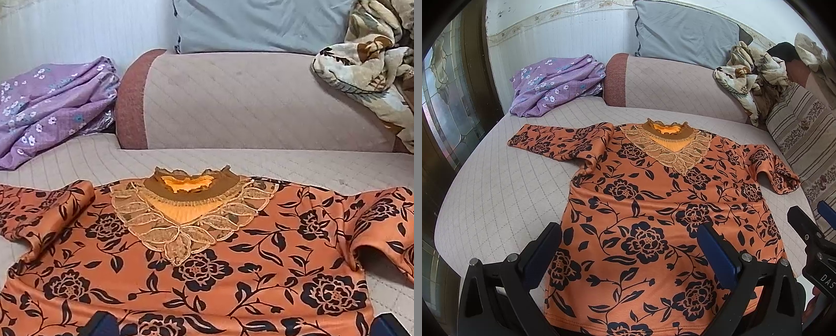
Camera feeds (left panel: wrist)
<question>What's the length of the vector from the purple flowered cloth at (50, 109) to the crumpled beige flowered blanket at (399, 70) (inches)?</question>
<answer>36.3 in.</answer>
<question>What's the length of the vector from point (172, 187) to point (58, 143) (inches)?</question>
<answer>17.0 in.</answer>
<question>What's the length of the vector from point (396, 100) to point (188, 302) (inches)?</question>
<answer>27.1 in.</answer>
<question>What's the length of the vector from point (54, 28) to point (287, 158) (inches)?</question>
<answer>38.7 in.</answer>
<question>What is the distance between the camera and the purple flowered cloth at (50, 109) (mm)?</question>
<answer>760 mm.</answer>
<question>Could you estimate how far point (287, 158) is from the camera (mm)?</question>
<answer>660 mm.</answer>
